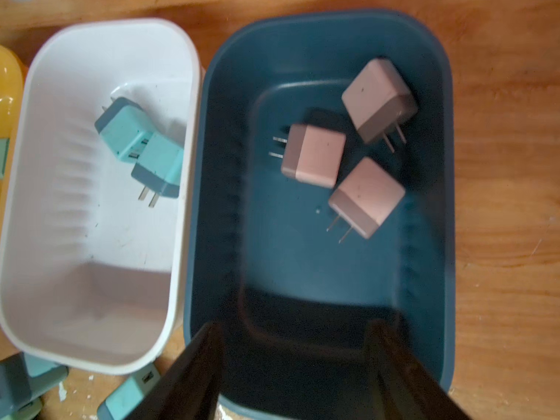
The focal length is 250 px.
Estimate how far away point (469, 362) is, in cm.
19.1
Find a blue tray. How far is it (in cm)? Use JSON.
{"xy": [295, 291], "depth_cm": 21.7}
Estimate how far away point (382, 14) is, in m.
0.160
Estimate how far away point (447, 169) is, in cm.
14.3
